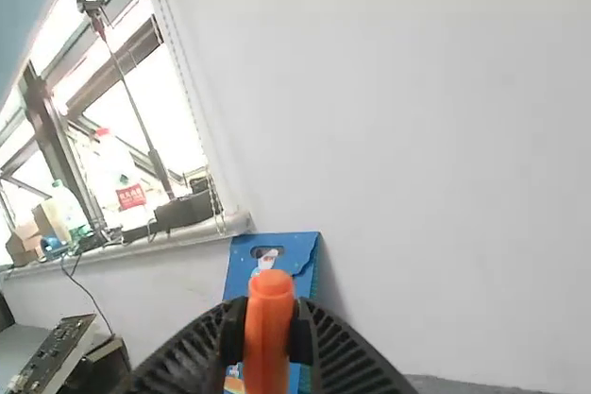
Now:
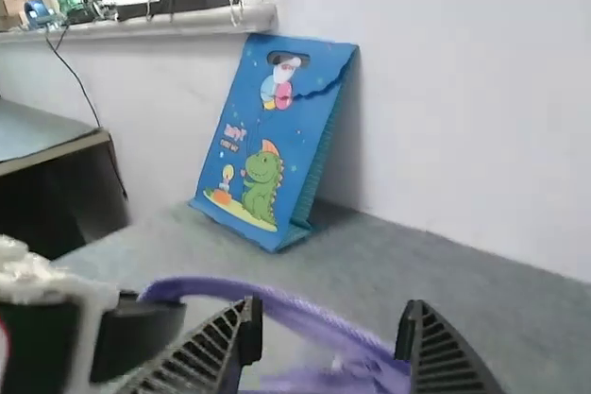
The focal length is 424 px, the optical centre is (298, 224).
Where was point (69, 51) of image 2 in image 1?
[82, 274]
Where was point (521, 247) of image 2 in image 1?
[503, 371]
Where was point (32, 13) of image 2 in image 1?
[48, 247]
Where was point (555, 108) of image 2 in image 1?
[479, 253]
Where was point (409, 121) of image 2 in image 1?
[375, 282]
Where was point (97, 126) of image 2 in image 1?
[110, 334]
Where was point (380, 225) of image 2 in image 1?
hidden
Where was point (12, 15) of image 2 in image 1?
[29, 251]
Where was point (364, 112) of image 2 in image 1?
[338, 281]
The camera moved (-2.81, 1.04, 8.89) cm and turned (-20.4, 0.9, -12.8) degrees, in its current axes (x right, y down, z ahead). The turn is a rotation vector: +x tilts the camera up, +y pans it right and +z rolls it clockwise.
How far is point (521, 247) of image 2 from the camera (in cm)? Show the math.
Match in image 1: (503, 371)
Lens distortion: small
Without the rotation = (503, 371) rotated by (20.4, -0.9, 12.8) degrees = (462, 252)
Disparity in x = 462 - 521 = -59 px
Pixels from centre = 462 - 298 = 164 px
Depth = (focal length · move right - pixels from centre · move ahead) / disparity = (424 · (-2.81) - 164 · 8.89) / (-59) = (-1191.44 - 1457.96) / (-59) = -2649.4 / (-59) = 44.9 cm
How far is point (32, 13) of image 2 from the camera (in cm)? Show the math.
Match in image 1: (48, 247)
Lens distortion: small
Without the rotation = (48, 247) rotated by (20.4, -0.9, 12.8) degrees = (40, 29)
Disparity in y = 29 - 13 = 16 px
Pixels from centre = 29 - 224 = -195 px
Depth = (focal length · move down - pixels from centre · move ahead) / disparity = (424 · 1.04 - (-195) · 8.89) / 16 = (440.96 - (-1733.55)) / 16 = 2174.51 / 16 = 135.9 cm
